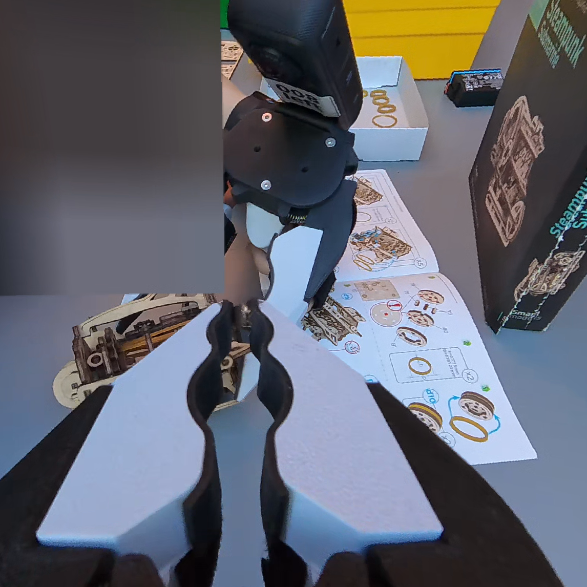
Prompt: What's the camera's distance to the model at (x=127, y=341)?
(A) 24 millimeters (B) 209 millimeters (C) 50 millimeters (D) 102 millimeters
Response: B

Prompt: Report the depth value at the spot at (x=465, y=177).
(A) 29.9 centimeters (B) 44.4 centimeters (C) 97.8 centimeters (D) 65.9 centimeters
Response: B

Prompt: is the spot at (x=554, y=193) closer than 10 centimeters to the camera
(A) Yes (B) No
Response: B

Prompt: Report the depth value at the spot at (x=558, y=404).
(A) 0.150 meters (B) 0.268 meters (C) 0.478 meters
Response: B

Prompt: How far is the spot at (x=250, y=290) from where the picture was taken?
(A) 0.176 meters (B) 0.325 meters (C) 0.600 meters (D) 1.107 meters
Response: B

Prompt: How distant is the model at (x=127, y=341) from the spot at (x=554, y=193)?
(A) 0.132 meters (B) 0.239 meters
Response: B

